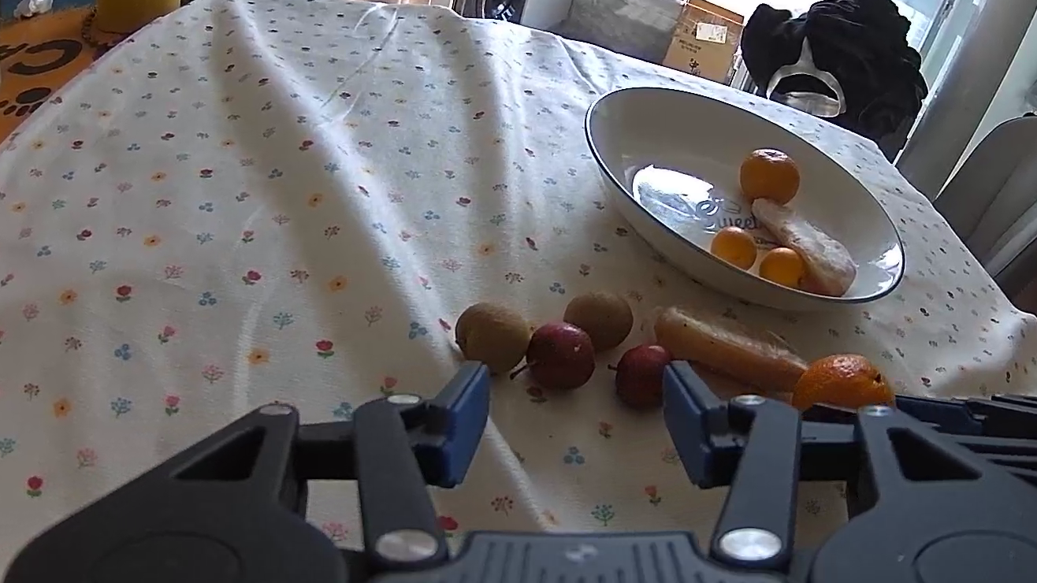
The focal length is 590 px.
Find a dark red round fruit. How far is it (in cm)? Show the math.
Position in the image: (640, 372)
Edges: (633, 406), (648, 344)
Size in the image = sqrt((648 - 633)^2 + (406 - 344)^2) = 64 px
Real size: about 2.5 cm
Distance = focal length * real size / size in the image = 590 * 2.5 / 64 = 23.0 cm
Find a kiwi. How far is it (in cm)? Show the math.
Position in the image: (600, 315)
Edges: (579, 295), (625, 339)
Size in the image = sqrt((625 - 579)^2 + (339 - 295)^2) = 64 px
Real size: about 2.6 cm
Distance = focal length * real size / size in the image = 590 * 2.6 / 64 = 24.0 cm
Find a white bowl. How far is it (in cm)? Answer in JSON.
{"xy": [670, 151], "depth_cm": 38.2}
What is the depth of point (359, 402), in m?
0.189
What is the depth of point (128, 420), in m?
0.147
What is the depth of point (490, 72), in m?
0.407
